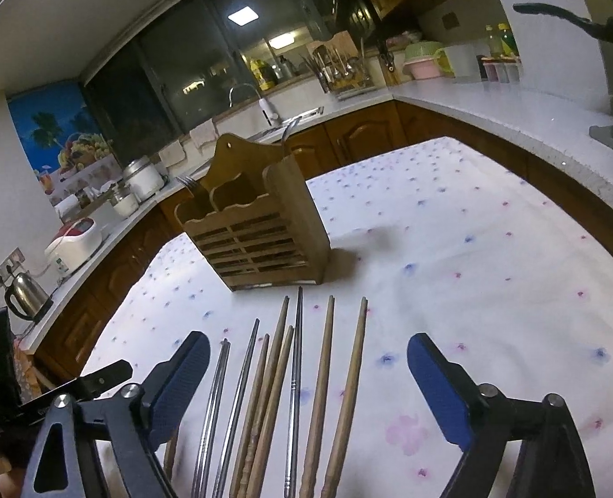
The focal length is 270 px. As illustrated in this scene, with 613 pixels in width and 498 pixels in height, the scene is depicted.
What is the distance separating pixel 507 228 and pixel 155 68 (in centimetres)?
243.1

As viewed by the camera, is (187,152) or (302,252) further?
(187,152)

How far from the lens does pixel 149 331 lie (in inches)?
14.44

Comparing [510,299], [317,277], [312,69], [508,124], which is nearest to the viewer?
[510,299]

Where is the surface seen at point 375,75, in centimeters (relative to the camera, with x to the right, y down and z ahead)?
(41.5, -106.2, 138.0)

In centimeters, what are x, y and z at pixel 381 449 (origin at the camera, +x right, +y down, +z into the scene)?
(4.9, 12.9, 13.6)

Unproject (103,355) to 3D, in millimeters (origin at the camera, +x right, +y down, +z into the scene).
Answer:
(-372, 189, 365)

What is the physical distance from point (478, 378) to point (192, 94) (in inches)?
88.89

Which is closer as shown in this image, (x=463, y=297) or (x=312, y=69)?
(x=463, y=297)

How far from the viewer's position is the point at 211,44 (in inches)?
58.93

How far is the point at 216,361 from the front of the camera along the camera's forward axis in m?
0.27

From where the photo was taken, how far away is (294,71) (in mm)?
1525

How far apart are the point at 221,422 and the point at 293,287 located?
171mm

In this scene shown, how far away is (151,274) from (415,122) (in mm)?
1014

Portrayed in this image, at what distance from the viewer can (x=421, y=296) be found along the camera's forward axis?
22.4 cm

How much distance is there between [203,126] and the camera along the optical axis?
5.522 feet

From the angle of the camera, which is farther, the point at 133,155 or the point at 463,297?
the point at 133,155

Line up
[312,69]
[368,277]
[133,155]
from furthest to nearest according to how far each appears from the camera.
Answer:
1. [133,155]
2. [312,69]
3. [368,277]

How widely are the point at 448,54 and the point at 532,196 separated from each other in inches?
34.14

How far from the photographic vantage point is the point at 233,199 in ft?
0.96

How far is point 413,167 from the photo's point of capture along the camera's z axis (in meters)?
0.44

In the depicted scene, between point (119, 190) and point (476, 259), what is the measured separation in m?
1.87

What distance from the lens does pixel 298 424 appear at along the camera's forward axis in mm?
175
